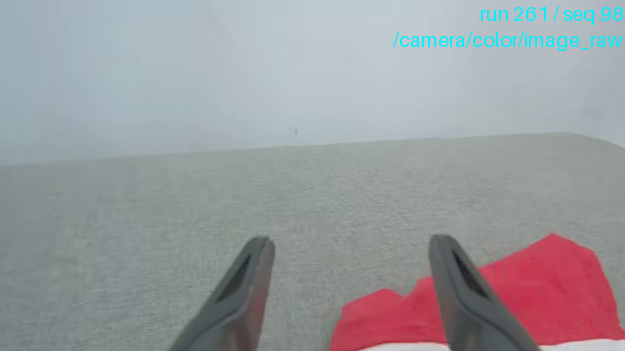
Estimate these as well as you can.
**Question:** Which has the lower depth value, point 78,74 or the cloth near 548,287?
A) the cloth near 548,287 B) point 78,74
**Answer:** A

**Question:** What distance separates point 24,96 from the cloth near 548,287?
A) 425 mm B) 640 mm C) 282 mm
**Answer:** B

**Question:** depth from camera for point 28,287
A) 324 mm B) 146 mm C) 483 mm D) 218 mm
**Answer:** D

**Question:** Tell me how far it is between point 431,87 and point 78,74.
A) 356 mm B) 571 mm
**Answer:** B

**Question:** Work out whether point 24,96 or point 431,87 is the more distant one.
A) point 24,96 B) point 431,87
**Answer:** B

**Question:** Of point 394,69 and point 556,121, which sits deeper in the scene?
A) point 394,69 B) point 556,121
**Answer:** B

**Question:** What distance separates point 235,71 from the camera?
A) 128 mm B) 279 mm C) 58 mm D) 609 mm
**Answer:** D

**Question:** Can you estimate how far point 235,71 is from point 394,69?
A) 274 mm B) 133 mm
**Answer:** A

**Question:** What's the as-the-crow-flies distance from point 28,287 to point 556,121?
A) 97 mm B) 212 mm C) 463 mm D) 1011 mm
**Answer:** D

